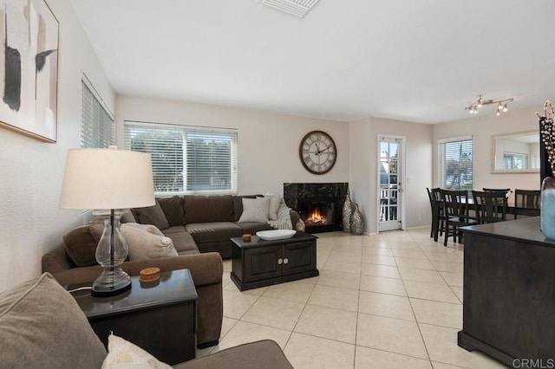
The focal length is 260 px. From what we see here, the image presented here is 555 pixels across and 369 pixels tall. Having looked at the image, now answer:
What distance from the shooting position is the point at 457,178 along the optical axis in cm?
576

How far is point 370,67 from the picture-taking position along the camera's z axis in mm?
3000

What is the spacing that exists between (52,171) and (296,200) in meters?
4.08

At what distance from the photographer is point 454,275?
3.10 m

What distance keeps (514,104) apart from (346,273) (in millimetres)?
4192

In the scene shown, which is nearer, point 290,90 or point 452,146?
point 290,90

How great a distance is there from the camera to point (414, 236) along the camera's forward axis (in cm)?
512

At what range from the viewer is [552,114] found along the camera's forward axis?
1.43m

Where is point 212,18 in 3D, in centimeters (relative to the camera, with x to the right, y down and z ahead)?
(-52, -134, 211)

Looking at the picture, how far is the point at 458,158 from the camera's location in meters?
5.73

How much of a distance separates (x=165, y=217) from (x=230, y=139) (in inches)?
71.1

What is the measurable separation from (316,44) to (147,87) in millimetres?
2504

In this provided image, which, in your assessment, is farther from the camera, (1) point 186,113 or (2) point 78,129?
(1) point 186,113

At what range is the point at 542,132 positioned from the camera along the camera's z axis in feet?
5.14

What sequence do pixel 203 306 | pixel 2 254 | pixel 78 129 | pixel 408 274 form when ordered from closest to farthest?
pixel 2 254 < pixel 203 306 < pixel 78 129 < pixel 408 274

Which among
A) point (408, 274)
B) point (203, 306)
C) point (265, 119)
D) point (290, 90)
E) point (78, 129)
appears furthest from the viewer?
point (265, 119)

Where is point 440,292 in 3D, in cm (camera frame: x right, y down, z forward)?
(166, 110, 265)

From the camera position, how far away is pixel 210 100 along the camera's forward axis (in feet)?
13.9

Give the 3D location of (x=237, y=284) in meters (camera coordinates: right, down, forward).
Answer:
(-0.44, 1.09, 2.82)

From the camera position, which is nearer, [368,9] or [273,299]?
[368,9]

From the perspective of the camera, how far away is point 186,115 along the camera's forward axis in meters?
4.40

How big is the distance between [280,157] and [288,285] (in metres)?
2.84

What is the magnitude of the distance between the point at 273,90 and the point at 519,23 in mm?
2615
